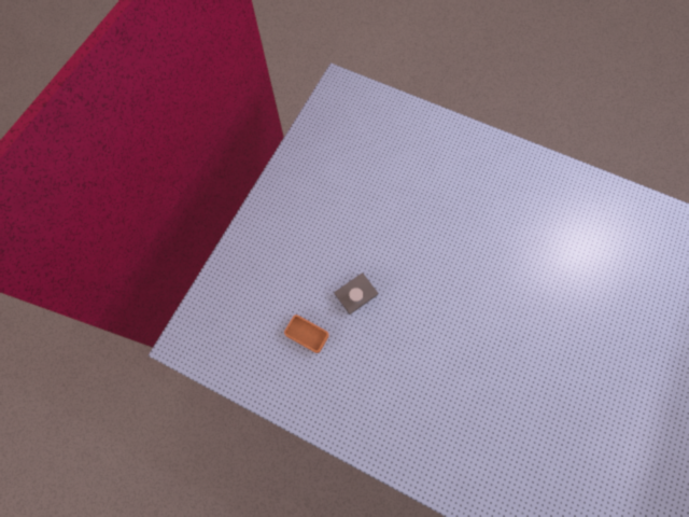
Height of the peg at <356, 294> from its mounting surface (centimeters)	2.2
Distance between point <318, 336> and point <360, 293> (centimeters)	11.7
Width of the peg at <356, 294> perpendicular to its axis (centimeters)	2.6
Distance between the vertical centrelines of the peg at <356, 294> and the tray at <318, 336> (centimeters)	11.8
